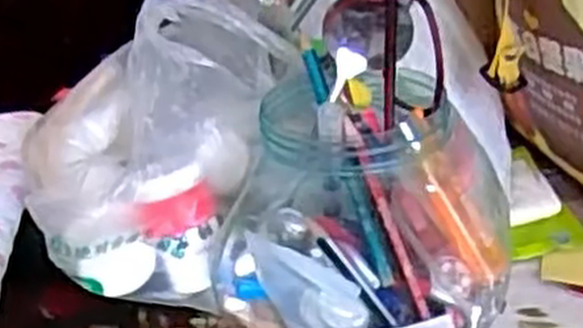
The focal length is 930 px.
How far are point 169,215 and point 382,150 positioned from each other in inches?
5.27

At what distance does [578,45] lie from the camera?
50.9 centimetres

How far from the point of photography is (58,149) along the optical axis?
1.653ft

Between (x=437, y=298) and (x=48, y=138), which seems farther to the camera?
(x=48, y=138)

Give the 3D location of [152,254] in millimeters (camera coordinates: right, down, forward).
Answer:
(-71, 47, 493)

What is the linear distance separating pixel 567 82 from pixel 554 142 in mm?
70

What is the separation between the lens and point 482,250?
0.415m

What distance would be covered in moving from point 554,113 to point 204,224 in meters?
0.234

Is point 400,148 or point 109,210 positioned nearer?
point 400,148

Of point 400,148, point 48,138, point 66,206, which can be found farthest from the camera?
point 48,138

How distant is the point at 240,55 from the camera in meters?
0.536

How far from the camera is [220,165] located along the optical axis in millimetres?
513

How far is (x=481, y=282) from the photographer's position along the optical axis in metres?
0.423

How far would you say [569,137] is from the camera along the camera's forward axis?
0.571 meters

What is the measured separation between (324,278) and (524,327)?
0.124 meters

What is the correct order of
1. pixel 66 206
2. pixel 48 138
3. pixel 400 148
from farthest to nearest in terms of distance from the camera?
pixel 48 138, pixel 66 206, pixel 400 148

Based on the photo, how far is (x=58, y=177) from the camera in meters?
0.486

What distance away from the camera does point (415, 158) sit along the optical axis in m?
0.411

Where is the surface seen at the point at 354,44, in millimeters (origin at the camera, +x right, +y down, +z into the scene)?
(28, -53, 414)

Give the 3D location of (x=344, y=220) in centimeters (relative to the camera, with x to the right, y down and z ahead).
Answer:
(2.7, 2.9, 47.6)

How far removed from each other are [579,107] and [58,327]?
1.060 ft

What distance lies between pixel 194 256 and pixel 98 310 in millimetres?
77
